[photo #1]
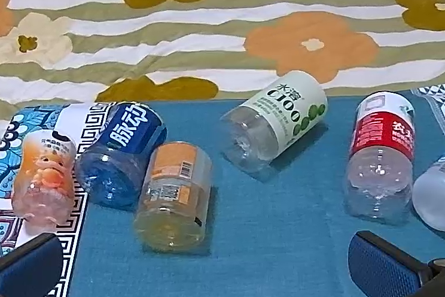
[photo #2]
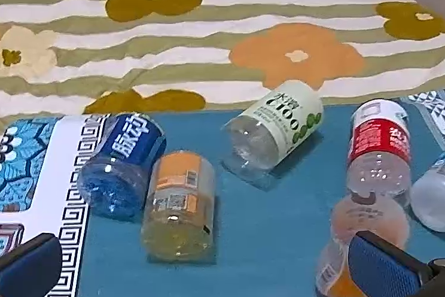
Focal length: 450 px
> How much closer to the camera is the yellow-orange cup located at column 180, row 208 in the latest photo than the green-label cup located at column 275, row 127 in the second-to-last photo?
6.3 cm
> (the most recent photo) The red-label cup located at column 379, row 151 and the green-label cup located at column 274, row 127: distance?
10.0 cm
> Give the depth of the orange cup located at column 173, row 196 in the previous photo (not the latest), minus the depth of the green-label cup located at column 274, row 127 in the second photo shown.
-6.8 cm
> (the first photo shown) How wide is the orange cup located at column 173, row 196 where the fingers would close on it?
5.6 cm
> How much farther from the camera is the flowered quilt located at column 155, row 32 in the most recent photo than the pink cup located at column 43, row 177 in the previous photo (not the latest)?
67.2 cm
